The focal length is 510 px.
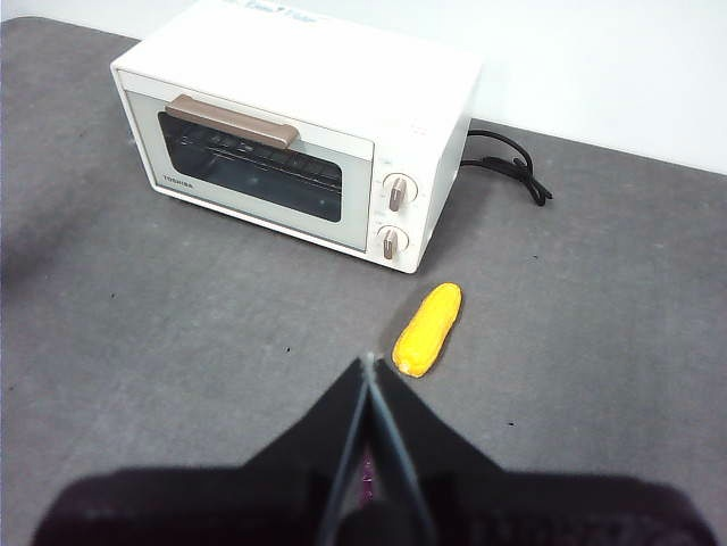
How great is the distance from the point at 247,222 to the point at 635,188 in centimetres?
58.9

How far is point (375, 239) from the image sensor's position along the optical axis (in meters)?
0.589

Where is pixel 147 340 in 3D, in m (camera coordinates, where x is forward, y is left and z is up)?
(0.555, 0.244, -0.075)

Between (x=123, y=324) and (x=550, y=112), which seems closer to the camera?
(x=123, y=324)

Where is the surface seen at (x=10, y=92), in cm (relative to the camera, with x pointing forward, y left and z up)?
(81.7, 57.9, 28.5)

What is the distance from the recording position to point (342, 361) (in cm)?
56.0

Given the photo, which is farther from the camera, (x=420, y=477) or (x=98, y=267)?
(x=98, y=267)

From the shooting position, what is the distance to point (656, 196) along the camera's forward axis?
78.8cm

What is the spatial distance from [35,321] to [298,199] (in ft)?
1.029

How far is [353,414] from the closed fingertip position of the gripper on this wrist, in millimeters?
37

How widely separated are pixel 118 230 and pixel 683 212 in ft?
2.610

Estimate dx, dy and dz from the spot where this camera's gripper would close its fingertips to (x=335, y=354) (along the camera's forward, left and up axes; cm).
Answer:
(43.1, 4.1, -6.6)

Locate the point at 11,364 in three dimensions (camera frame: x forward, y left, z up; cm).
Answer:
(52.3, 36.8, -9.5)

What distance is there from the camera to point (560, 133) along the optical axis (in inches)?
34.19

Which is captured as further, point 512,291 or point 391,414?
point 512,291

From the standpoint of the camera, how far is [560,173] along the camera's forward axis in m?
0.806

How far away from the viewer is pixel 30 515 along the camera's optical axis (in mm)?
436

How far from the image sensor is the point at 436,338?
21.56 inches

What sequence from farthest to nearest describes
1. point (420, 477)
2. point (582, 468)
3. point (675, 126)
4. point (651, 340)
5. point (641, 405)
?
1. point (675, 126)
2. point (651, 340)
3. point (641, 405)
4. point (582, 468)
5. point (420, 477)

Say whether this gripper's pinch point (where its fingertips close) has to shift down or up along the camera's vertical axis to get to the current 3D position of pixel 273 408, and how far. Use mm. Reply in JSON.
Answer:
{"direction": "down", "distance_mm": 113}

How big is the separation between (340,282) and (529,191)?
1.105 feet

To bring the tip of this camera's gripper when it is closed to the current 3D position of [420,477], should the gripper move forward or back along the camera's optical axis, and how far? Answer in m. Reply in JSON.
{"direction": "back", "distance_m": 0.059}

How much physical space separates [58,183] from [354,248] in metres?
0.421

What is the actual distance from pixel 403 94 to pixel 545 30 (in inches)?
13.79

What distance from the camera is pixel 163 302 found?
1.934ft

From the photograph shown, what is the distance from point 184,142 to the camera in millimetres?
598

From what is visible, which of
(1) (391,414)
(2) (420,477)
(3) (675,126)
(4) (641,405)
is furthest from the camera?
(3) (675,126)
